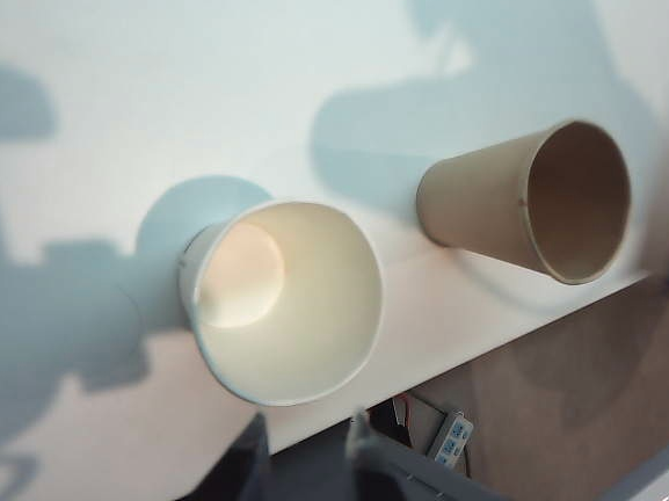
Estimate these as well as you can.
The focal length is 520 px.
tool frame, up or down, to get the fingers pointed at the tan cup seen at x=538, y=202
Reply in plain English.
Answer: In the end effector's frame, the vertical direction toward the tan cup seen at x=538, y=202 is down.
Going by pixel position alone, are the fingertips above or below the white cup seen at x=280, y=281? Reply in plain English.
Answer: The fingertips appear below the white cup seen at x=280, y=281 in the picture.
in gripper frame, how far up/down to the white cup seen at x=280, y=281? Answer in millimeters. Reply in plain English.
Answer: The up/down offset of the white cup seen at x=280, y=281 from the tool axis, in the gripper's frame, is 80 millimeters down.
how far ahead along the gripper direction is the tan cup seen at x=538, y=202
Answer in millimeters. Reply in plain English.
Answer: The axial distance from the jaws to the tan cup seen at x=538, y=202 is 206 millimeters.
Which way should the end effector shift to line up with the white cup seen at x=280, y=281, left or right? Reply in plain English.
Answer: To reach the white cup seen at x=280, y=281, the hand has to go left.
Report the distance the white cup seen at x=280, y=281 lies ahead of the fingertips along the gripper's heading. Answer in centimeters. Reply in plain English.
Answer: The approach depth from the fingertips to the white cup seen at x=280, y=281 is about 16.1 centimeters.
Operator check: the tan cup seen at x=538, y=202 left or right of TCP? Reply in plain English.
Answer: Relative to the end effector, the tan cup seen at x=538, y=202 falls on the right.
